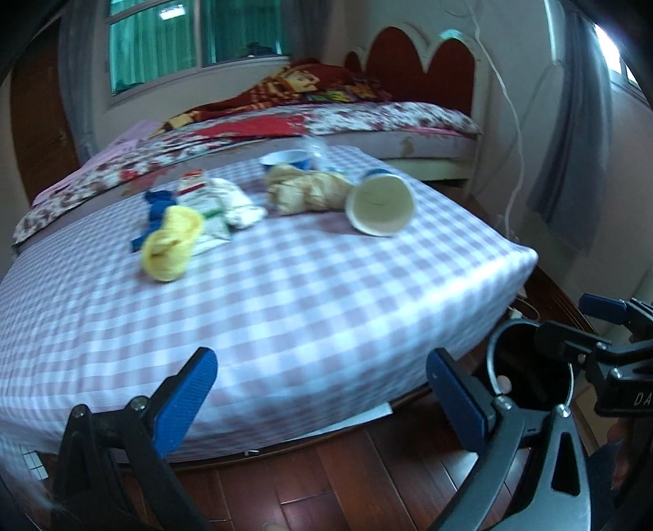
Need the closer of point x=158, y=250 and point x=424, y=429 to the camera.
point x=158, y=250
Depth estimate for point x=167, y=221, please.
around 199mm
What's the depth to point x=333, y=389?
around 189mm
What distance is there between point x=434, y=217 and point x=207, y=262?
around 283mm
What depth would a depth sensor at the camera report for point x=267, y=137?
around 585mm
